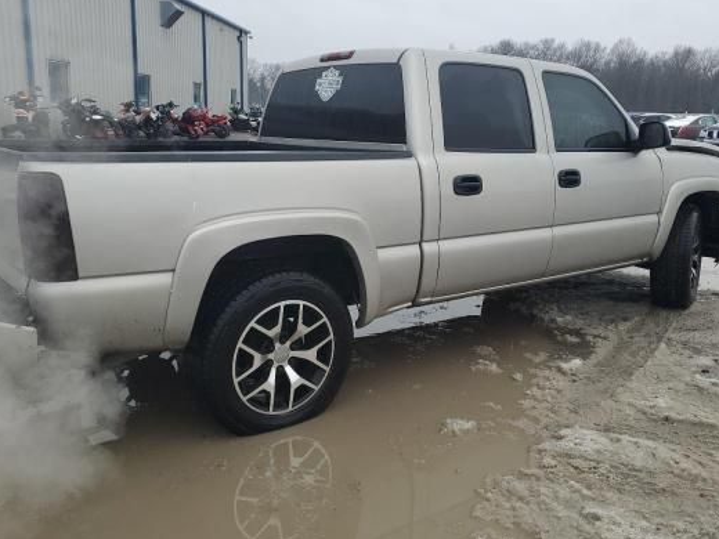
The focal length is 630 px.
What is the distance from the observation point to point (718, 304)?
16.7 ft

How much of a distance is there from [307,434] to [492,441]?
0.86 meters

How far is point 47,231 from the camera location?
2236 mm

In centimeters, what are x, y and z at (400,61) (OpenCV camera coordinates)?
(21, -109, 331)

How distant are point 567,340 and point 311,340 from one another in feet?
6.81

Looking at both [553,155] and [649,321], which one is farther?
[649,321]

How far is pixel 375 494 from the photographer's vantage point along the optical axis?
2.52 metres

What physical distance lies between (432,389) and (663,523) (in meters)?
1.40

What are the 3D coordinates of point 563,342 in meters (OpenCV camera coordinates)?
(1.36, 0.48, 4.28)

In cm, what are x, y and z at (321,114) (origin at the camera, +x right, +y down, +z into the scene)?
(-23, -94, 381)

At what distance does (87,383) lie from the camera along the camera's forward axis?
3097mm

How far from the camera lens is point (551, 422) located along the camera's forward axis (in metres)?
3.13

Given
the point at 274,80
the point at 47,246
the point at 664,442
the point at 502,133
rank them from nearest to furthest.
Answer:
the point at 47,246
the point at 664,442
the point at 502,133
the point at 274,80

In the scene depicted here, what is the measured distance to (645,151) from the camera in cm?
441

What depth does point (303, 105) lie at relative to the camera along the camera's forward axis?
396cm

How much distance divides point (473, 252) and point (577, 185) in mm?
959

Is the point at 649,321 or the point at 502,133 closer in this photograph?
the point at 502,133

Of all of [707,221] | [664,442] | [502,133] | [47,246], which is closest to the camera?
[47,246]

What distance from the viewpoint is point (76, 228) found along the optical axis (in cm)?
225

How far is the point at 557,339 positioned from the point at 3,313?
3334 mm

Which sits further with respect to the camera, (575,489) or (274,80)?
(274,80)

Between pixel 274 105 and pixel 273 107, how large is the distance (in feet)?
0.06

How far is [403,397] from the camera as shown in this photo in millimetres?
3418
